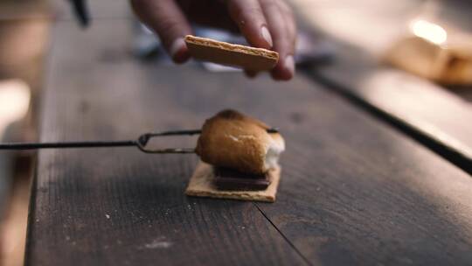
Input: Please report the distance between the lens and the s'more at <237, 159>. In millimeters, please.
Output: 484 mm
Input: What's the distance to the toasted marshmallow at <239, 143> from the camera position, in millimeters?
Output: 482 mm
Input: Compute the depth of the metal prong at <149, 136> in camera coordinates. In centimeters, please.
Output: 51.9 cm
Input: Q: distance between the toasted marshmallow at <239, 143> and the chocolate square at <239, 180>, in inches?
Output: 1.0 in
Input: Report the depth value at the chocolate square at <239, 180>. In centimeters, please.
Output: 48.9 cm
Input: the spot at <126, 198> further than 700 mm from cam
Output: no
